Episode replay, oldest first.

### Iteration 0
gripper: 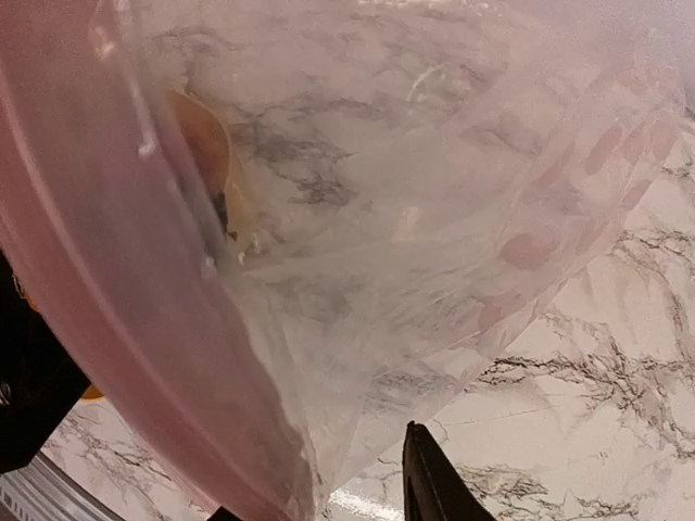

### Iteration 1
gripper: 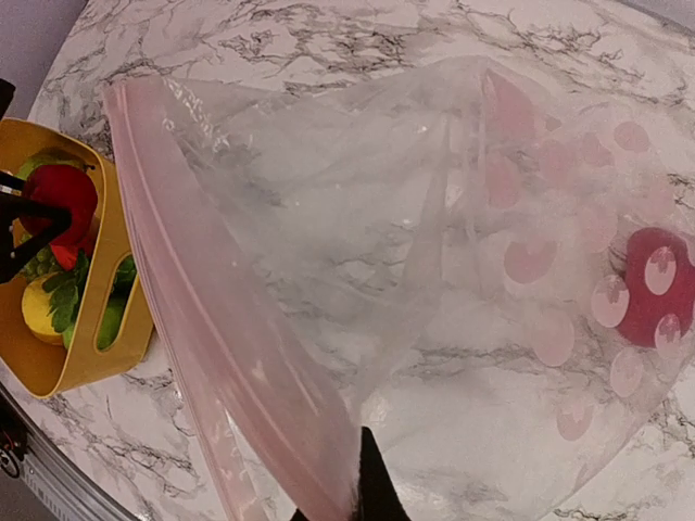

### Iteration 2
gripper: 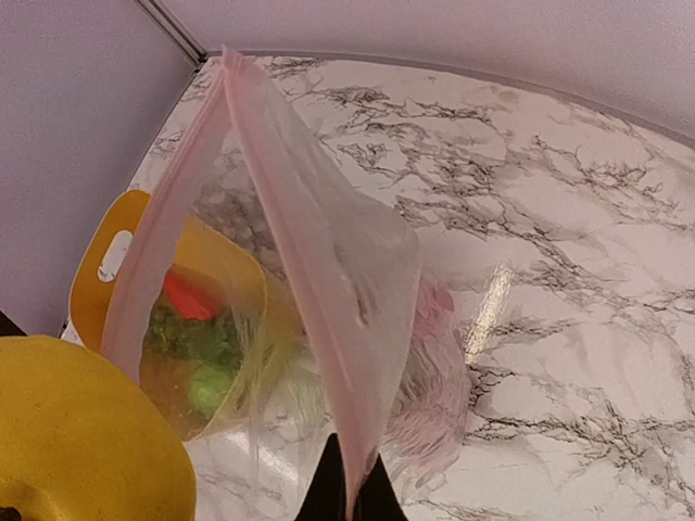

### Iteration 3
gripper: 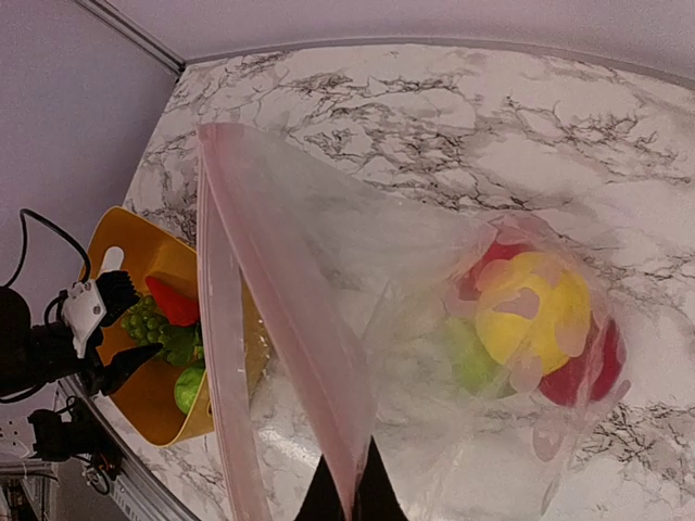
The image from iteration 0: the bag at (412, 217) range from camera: 0.319 m
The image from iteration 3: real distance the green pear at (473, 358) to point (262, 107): 0.449 m
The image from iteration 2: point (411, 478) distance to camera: 0.325 m
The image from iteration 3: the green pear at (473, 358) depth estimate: 0.304 m
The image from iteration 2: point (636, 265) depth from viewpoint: 0.314 m
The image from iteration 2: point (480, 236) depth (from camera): 0.386 m
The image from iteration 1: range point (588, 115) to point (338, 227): 0.238 m
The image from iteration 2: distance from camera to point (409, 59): 0.509 m
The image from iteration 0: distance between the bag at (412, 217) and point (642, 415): 0.313 m
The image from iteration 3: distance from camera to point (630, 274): 0.267 m
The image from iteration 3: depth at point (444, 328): 0.325 m
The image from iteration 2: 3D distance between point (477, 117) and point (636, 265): 0.261 m
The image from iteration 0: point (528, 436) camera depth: 0.273 m
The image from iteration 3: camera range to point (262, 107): 0.527 m
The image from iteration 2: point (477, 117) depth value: 0.430 m
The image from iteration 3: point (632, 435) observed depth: 0.232 m
